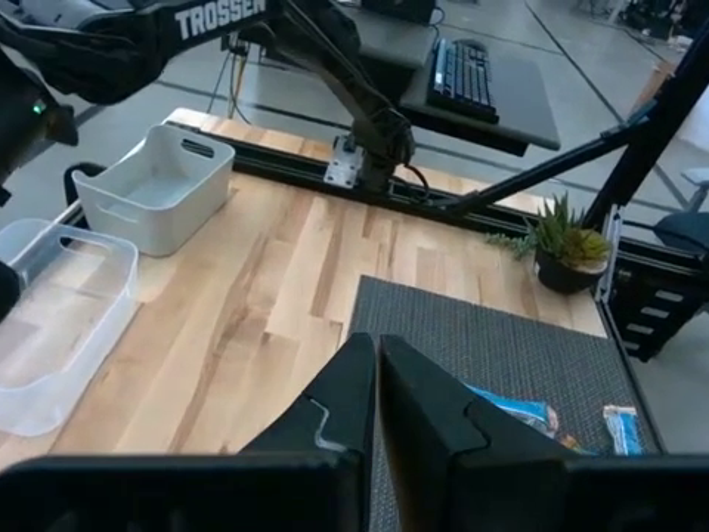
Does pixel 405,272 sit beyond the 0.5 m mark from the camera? yes
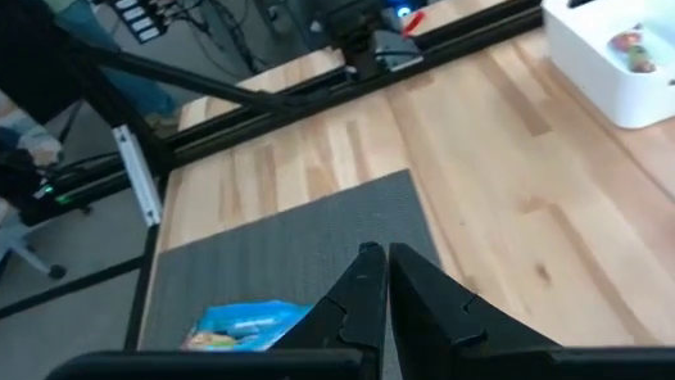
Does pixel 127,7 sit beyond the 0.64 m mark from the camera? yes
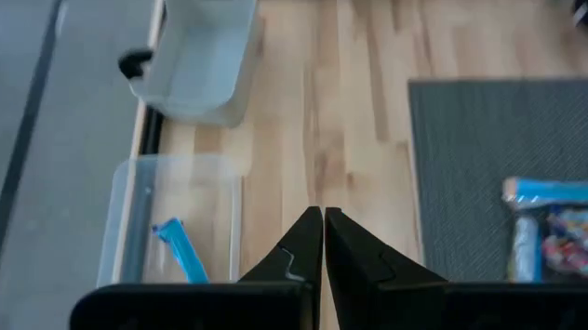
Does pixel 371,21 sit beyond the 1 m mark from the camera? no
